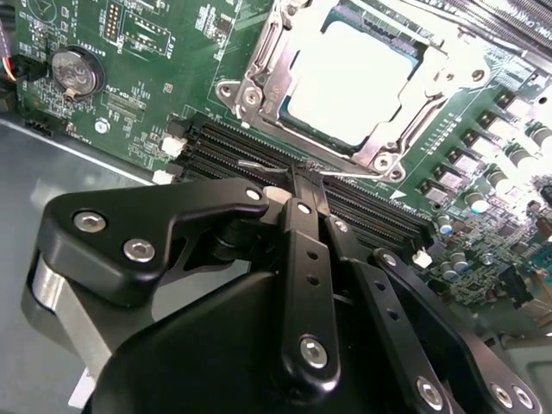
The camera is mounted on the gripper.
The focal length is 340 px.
How far is pixel 540,250 from where the picture was taken (cm)? Tell me briefly.
19.4 centimetres, roughly.
What's the depth of pixel 68,239 in this frame (cm)? Tell me briefly.
Depth: 7.0 centimetres.
Give me the range from the camera to pixel 210,75. Give it in cm. Answer in a sentence.
The depth is 15.5 centimetres.
